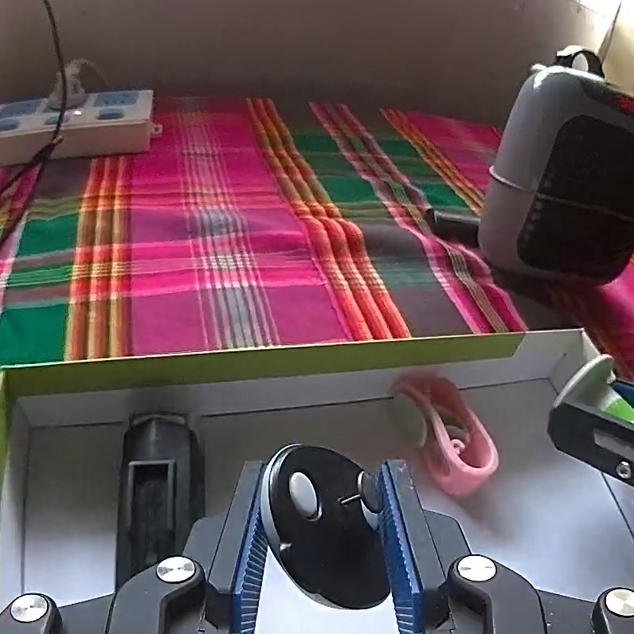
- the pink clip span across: 1.0 inches
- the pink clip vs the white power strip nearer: The pink clip
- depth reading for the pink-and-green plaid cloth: 10.7 inches
